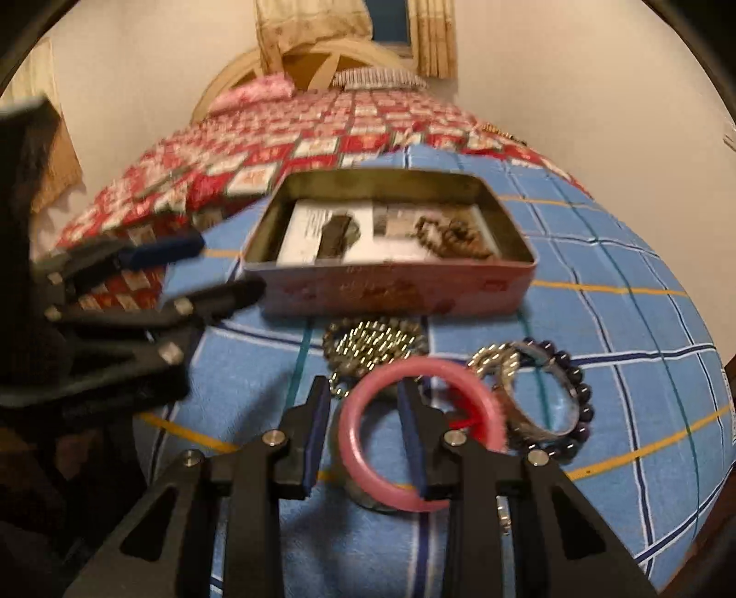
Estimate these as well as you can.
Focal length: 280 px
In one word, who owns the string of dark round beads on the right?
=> Unknown
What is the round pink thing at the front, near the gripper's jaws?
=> It looks like a pink bangle.
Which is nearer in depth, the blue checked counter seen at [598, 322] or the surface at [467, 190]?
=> The blue checked counter seen at [598, 322].
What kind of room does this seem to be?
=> A bedroom
